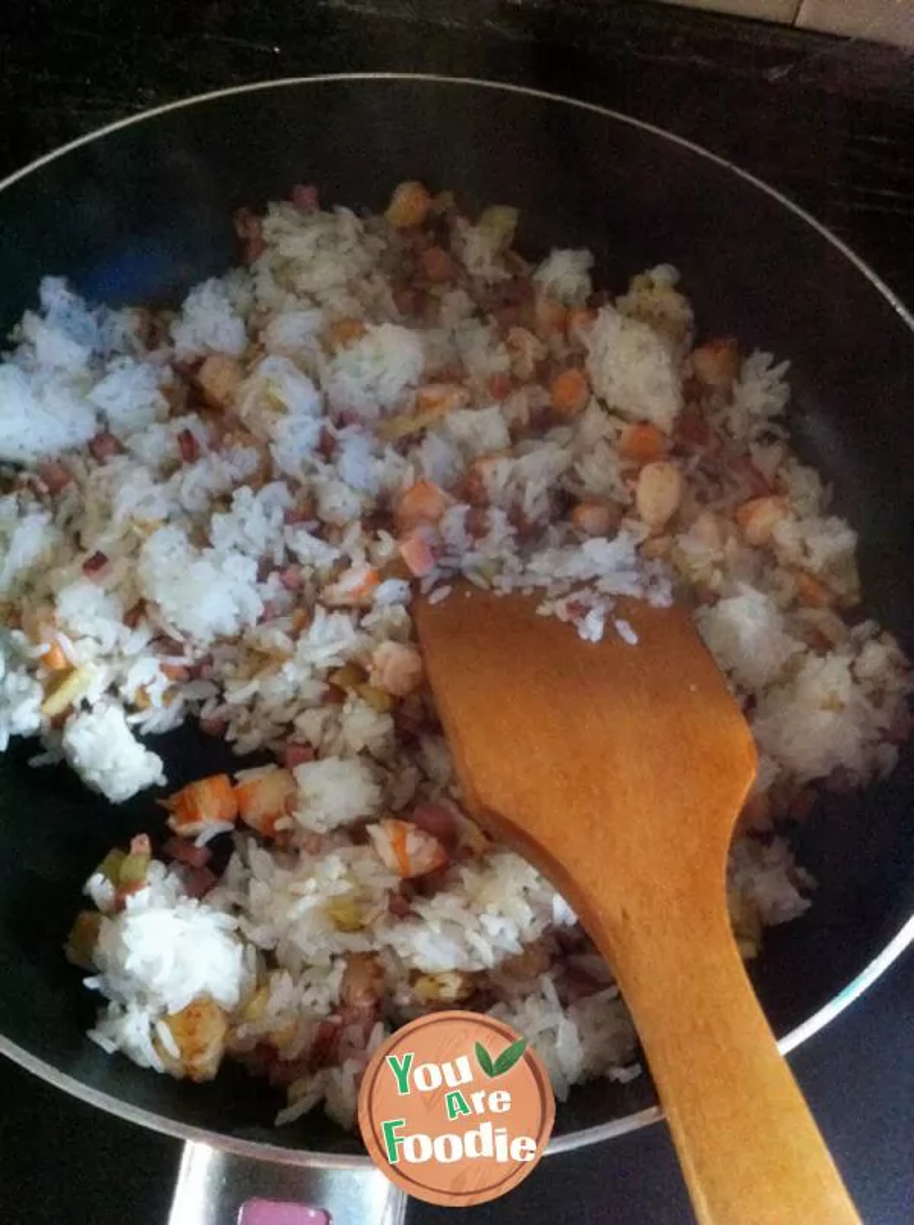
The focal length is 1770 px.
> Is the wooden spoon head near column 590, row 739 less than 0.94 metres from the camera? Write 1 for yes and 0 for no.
1
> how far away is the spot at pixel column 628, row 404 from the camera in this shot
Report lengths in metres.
0.471 metres
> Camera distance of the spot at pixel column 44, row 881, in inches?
17.1 inches
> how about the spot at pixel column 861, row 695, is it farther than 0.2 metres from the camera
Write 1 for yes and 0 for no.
1
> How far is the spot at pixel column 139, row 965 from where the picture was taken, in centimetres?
40.7 centimetres
